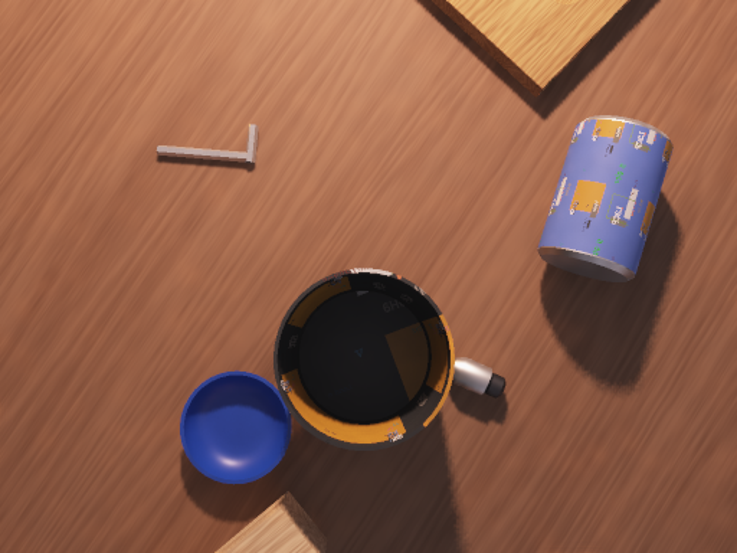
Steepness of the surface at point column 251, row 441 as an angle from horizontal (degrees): 1 degree
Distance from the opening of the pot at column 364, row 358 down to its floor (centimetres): 10 centimeters
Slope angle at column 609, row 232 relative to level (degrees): 1 degree
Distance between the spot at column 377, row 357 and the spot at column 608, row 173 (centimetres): 22 centimeters
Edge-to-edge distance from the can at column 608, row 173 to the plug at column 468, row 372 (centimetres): 9 centimeters
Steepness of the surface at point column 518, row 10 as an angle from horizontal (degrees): 0 degrees
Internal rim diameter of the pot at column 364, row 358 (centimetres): 11 centimeters
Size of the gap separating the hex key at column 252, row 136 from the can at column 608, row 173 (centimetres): 24 centimeters
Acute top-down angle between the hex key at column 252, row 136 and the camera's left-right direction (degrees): 5 degrees
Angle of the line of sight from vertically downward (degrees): 5 degrees
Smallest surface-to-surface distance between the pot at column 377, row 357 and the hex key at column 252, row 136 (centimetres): 12 centimeters
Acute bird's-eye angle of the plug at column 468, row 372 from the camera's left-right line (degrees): 24 degrees
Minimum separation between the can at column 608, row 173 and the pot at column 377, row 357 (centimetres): 10 centimeters
